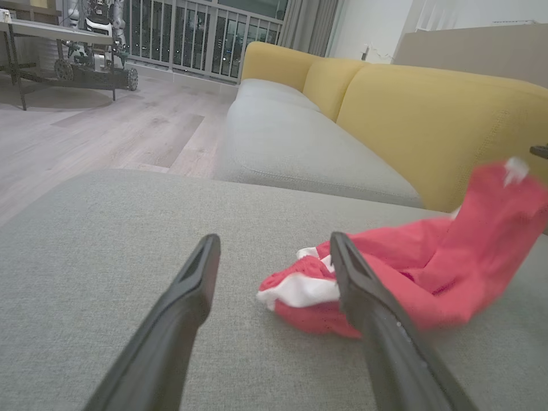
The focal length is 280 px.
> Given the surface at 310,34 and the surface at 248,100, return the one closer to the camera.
the surface at 248,100
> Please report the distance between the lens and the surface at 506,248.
26cm
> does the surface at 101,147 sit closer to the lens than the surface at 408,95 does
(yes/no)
no
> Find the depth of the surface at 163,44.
362cm
